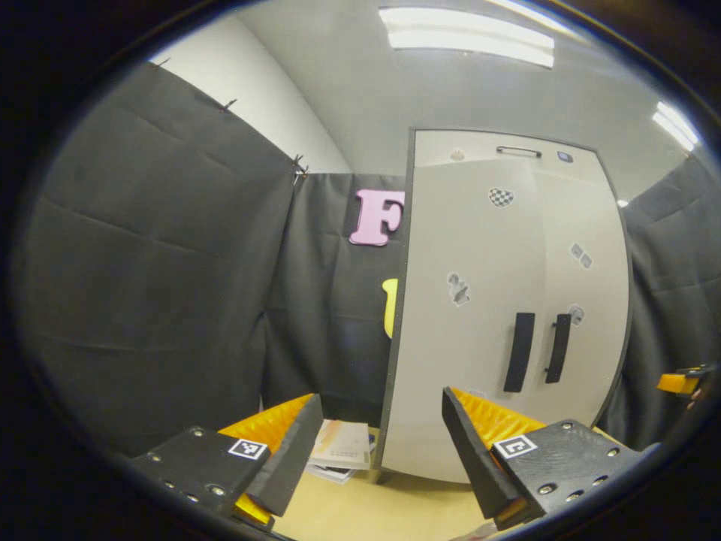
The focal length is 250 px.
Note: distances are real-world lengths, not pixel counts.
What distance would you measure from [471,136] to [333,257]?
0.774 meters

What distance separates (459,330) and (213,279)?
2.681ft

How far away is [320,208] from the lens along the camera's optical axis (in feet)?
3.721

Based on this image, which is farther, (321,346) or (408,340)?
(321,346)

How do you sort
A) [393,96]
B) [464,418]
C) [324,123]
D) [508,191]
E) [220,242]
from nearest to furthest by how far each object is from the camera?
[464,418]
[508,191]
[220,242]
[393,96]
[324,123]

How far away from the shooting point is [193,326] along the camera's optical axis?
0.665m

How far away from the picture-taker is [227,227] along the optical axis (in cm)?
83.8

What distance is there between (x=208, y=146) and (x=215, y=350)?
90.6 cm

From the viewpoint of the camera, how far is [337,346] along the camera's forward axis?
933 mm

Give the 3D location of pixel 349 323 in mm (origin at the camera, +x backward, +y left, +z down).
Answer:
(-961, 46, 246)

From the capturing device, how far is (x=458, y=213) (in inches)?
15.80

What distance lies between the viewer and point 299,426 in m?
0.092

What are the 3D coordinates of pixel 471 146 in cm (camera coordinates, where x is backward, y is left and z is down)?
(-48.2, -27.2, -35.5)

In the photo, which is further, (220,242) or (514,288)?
(220,242)

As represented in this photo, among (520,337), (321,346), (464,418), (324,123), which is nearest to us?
(464,418)

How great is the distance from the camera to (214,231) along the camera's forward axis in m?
0.781

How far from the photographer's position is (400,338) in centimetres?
42.9

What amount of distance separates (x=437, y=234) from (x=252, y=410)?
1.034m

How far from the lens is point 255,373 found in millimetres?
861

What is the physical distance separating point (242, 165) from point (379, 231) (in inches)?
28.46

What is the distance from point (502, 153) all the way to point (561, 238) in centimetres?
29.4

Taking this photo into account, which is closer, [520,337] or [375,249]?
[520,337]

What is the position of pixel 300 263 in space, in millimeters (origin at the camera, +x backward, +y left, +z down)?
(-1049, 267, -36)
